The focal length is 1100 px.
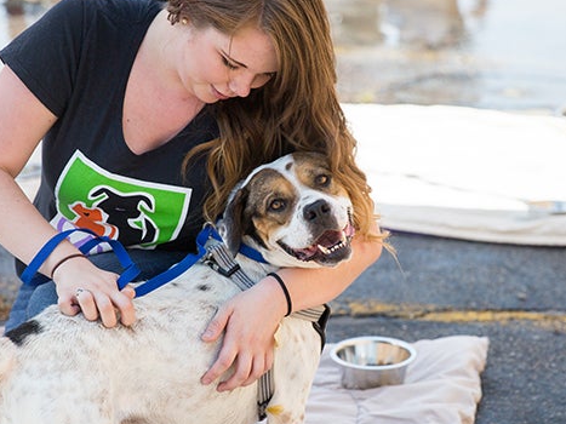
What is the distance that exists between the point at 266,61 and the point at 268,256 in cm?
55

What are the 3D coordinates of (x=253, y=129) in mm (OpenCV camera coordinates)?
(-81, -232, 3065)

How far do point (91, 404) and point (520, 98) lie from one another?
5576 millimetres

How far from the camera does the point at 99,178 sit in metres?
3.01

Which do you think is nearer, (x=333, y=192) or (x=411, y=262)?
(x=333, y=192)

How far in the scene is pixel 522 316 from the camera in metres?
4.56

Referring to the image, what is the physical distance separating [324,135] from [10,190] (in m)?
0.85

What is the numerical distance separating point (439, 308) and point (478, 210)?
835 millimetres

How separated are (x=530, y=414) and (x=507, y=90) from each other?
14.0ft

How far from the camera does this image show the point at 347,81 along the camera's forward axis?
7815mm

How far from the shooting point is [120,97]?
300 centimetres

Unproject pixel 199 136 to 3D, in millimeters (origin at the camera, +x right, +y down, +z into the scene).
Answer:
(-232, -210, 3048)

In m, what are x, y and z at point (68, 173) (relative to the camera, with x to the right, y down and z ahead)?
(-0.59, -0.11, 3.03)

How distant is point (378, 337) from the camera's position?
167 inches

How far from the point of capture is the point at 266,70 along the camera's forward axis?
2741 millimetres

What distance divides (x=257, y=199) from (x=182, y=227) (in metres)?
0.33

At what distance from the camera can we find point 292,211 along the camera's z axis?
2.83 m

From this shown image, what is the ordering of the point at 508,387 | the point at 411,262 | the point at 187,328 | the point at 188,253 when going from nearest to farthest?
the point at 187,328 → the point at 188,253 → the point at 508,387 → the point at 411,262

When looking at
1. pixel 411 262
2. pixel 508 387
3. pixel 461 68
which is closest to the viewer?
pixel 508 387

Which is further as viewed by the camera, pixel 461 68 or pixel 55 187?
pixel 461 68

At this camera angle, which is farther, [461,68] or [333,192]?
[461,68]

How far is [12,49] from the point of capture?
9.54 feet

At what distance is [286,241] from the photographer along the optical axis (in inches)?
111
